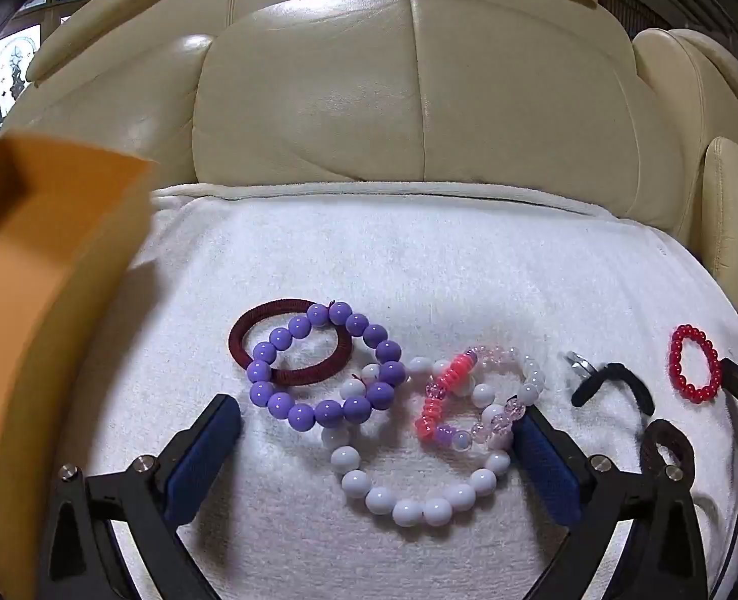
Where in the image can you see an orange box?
(52, 275)

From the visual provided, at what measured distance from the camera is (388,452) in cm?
9.4

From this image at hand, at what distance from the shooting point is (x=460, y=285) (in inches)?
6.06

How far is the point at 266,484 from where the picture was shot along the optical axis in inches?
3.35

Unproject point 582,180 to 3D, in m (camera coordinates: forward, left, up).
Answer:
(0.222, -0.198, 0.113)

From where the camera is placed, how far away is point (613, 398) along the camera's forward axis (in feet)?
0.337

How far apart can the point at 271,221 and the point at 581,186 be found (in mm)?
271

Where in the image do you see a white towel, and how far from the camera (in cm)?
(421, 266), 16.6 cm

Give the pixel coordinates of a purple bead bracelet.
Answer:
(327,367)

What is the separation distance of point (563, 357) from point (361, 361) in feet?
0.301

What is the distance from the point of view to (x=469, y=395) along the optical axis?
108mm

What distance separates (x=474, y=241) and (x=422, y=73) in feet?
0.479

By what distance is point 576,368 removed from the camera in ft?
0.376

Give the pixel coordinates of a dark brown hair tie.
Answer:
[666, 446]

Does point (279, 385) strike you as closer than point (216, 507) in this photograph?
No

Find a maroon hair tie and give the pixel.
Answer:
[248, 331]

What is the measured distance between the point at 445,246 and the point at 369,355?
3.60 inches

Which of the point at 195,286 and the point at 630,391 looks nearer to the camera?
the point at 630,391

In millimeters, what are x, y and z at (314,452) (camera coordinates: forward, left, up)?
(94, 18, -51)

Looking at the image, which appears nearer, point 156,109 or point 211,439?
point 211,439

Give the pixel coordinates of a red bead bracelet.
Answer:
(695, 361)

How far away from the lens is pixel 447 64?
0.629 feet

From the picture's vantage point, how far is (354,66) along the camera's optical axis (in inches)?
7.90
